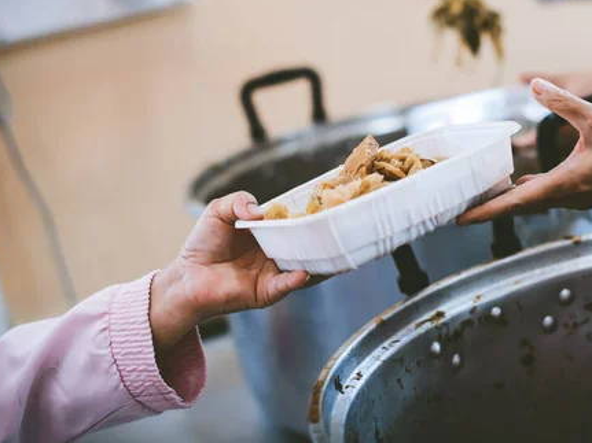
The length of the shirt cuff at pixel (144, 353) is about four inches.
